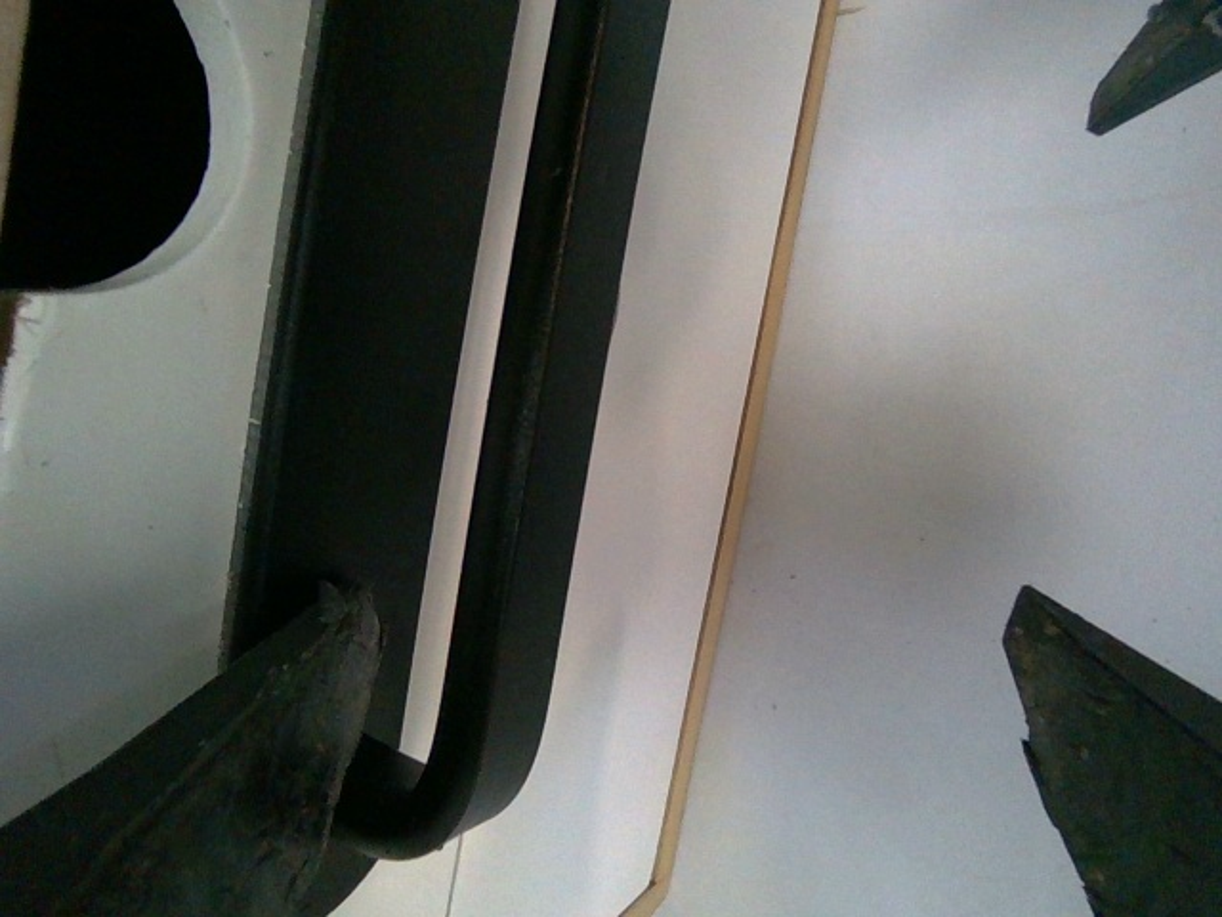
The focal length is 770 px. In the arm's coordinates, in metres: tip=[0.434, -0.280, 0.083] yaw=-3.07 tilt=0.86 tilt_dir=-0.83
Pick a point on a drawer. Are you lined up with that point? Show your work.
Drawer: at (115, 480)
Spot straight below the gripper: (923, 585)
Error right in the image ≈ -0.038 m
Error up in the image ≈ 0.014 m
Image right, in the arm's axes = (cos(yaw), sin(yaw)) = (cos(-3.07), sin(-3.07)) = (-0.997, -0.072)
Image up, in the arm's axes = (-sin(yaw), cos(yaw)) = (0.072, -0.997)
Move = error right * image right + error up * image up = -0.038 * (-0.997, -0.072) + 0.014 * (0.072, -0.997) = (0.039, -0.011) m
Goal = tip + move = (0.434, -0.280) + (0.039, -0.011) = (0.473, -0.291) m
Length of the move = sqrt(0.039^2 + (-0.011)^2) = 0.041 m
Lined up (within 0.02 m)? 0.041 >= 0.02, so no
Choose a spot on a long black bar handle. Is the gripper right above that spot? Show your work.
Long black bar handle: at (518, 440)
Spot straight below the gripper: (923, 585)
Error right in the image ≈ -0.004 m
Error up in the image ≈ 0.018 m
Image right, in the arm's axes = (cos(yaw), sin(yaw)) = (cos(-3.07), sin(-3.07)) = (-0.997, -0.072)
Image up, in the arm's axes = (-sin(yaw), cos(yaw)) = (0.072, -0.997)
Move = error right * image right + error up * image up = -0.004 * (-0.997, -0.072) + 0.018 * (0.072, -0.997) = (0.005, -0.018) m
Goal = tip + move = (0.434, -0.280) + (0.005, -0.018) = (0.439, -0.298) m
Length of the move = sqrt(0.005^2 + (-0.018)^2) = 0.019 m
Lined up (within 0.02 m)? 0.019 < 0.02, so yes
